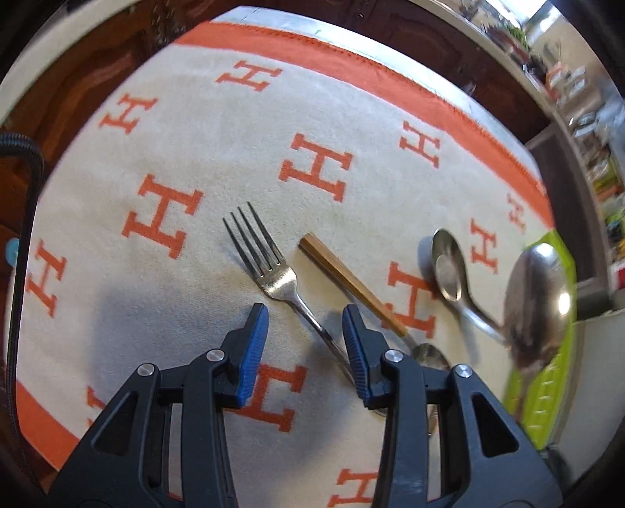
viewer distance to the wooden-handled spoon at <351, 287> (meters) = 0.136
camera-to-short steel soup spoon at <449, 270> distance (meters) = 0.153
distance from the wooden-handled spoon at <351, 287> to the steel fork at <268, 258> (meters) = 0.050
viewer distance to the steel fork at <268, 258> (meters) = 0.134
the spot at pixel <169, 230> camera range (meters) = 0.125
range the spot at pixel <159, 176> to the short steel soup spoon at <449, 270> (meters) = 0.212
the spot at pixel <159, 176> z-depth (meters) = 0.132
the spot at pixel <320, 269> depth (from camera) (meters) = 0.139
